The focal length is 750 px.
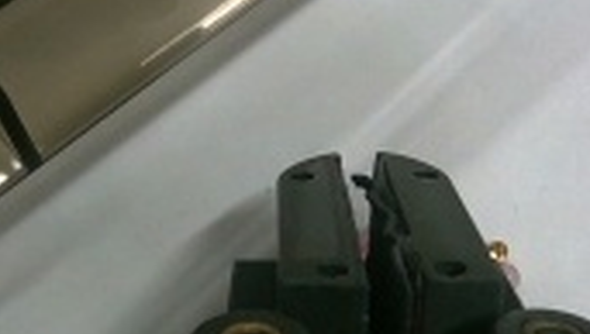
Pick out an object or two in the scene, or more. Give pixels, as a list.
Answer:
- small ring (495,249)

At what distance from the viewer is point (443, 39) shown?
0.130m

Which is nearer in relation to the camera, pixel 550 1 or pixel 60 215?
pixel 60 215

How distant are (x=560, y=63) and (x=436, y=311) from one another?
74 millimetres

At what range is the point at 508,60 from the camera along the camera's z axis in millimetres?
129

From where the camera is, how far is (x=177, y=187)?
0.116 meters

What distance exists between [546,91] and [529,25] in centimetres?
1.3

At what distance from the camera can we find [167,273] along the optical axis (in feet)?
0.359

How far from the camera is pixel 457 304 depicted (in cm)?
7.0

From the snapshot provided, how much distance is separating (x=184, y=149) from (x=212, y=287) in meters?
0.023

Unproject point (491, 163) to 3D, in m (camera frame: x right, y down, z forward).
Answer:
(0.031, 0.000, 0.120)

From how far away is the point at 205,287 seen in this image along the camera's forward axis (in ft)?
0.358

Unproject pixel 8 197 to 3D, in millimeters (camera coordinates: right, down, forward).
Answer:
(-44, 5, 114)

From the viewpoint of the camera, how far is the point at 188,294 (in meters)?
0.108

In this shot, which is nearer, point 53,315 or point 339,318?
point 339,318

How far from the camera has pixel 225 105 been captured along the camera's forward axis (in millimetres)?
123
